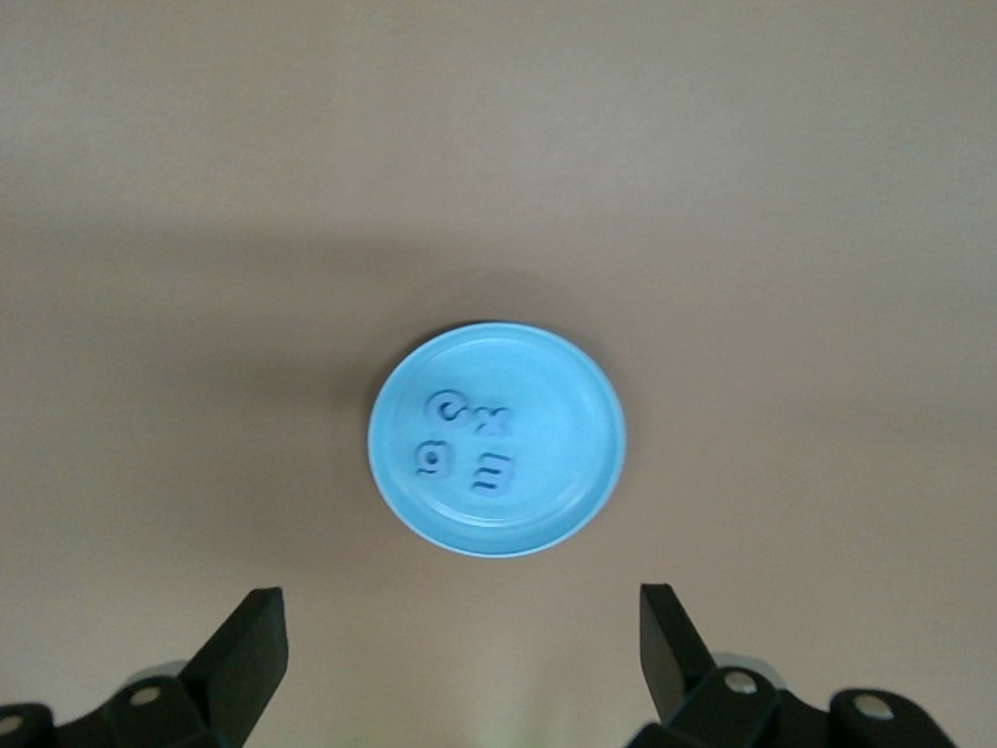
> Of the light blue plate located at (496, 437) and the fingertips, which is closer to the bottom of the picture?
the fingertips
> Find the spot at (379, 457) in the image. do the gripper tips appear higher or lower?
lower
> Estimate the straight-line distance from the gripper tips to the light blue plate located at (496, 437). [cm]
32.4 cm
